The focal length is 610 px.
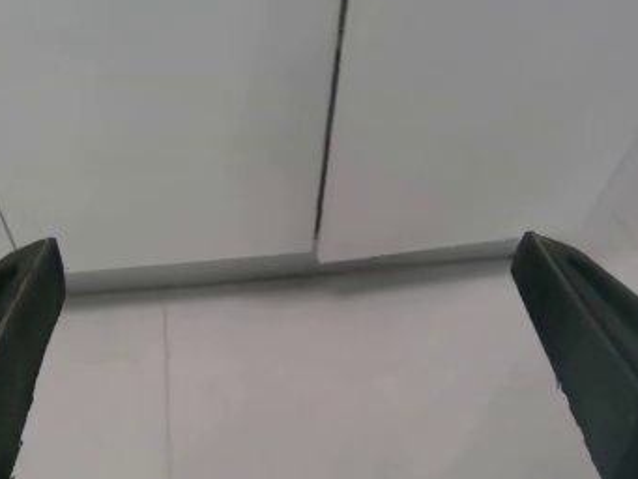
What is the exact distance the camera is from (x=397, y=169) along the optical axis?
0.800 m

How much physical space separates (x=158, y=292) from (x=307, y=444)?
0.330 meters

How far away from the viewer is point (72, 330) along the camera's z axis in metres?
0.850

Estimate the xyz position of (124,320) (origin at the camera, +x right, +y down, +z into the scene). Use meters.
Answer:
(-0.292, 0.122, 0.875)

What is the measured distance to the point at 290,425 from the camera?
31.28 inches

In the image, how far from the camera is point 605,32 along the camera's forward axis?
0.719m

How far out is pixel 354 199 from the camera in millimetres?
821

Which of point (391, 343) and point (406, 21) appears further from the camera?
point (391, 343)

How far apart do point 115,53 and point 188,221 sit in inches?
9.60

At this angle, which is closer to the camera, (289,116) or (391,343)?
(289,116)

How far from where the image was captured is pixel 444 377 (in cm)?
88.4

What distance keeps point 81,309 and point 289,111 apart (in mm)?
447

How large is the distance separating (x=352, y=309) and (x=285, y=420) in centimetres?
21.9

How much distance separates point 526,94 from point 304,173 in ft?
0.899

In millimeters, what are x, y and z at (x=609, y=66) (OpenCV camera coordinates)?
(327, -195, 748)

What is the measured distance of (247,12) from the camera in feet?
1.977

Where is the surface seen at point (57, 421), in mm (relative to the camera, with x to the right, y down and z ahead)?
(-346, 241, 751)

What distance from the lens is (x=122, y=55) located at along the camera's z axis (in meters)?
0.597

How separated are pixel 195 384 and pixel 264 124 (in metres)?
0.367

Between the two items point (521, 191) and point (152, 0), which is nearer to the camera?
point (152, 0)

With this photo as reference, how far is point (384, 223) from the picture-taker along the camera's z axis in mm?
865
